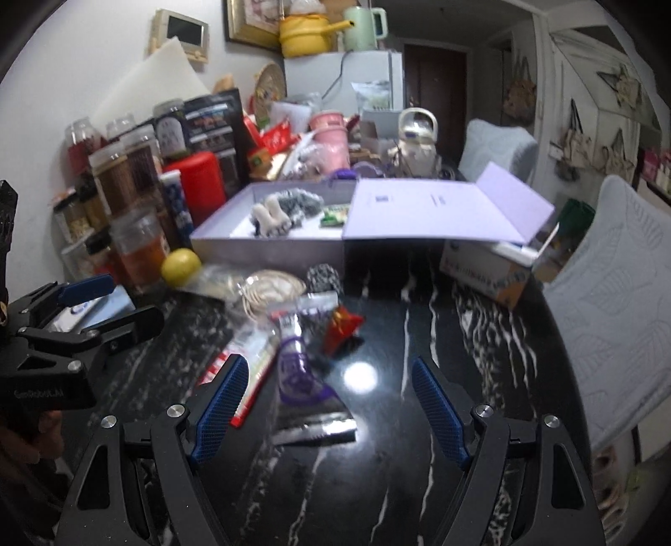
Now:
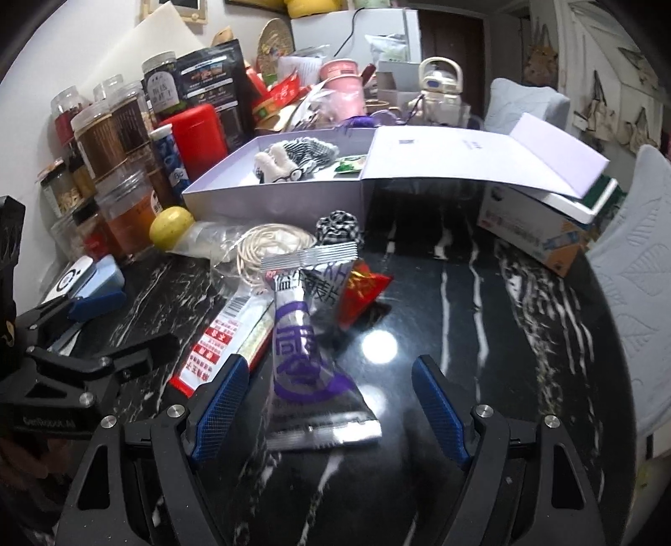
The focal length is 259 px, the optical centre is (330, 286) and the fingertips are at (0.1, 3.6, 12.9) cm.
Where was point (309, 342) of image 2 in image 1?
[305, 363]
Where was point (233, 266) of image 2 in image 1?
[239, 305]
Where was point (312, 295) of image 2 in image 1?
[307, 331]
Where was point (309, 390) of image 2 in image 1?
[305, 396]
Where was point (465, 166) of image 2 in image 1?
[430, 222]
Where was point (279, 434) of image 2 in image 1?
[282, 431]
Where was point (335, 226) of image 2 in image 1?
[321, 278]
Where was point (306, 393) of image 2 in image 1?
[303, 399]
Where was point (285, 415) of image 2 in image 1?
[287, 416]
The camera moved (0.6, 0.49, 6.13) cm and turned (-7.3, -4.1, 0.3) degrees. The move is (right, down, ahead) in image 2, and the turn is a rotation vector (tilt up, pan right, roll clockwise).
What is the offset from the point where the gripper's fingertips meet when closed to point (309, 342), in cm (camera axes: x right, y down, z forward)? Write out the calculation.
Same point in image 1: (305, 363)
Lens distortion: small
Without the rotation = (305, 363) rotated by (7.3, 4.1, -0.3) degrees = (324, 328)
Shift in x = 324 - 309 = 15 px
Pixels from centre = 324 - 330 = -6 px
Depth = (focal length · move right - pixels from centre · move ahead) / shift = (259 · 0.6 - (-6) · 6.13) / 15 = (155.4 - (-36.78)) / 15 = 192.18 / 15 = 12.8 cm
Right of the camera = (x - centre x) · depth / focal length = (309 - 330) · 12.8 / 259 = -1.0 cm
Down from the camera = (y - centre y) · depth / focal length = (342 - 286) · 12.8 / 259 = 2.8 cm
Offset = (right, down, depth) - fingertips = (-1.0, 2.8, 12.8) - (0.1, 3.6, 12.9) = (-1.1, -0.8, -0.1) cm
Between the fingers? yes
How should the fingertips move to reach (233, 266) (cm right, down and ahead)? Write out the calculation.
Same point in image 1: (239, 305)
Lens distortion: small
Without the rotation = (239, 305) rotated by (7.3, 4.1, -0.3) degrees = (259, 272)
Shift in x = 259 - 233 = 26 px
Pixels from centre = 259 - 330 = -71 px
Depth = (focal length · move right - pixels from centre · move ahead) / shift = (259 · 0.6 - (-71) · 6.13) / 26 = (155.4 - (-435.23)) / 26 = 590.63 / 26 = 22.7 cm
Right of the camera ≈ -8.9 cm
Down from the camera ≈ -1.8 cm
Offset = (right, down, depth) - fingertips = (-8.9, -1.8, 22.7) - (0.1, 3.6, 12.9) = (-9.0, -5.4, 9.8) cm
Between the fingers? no
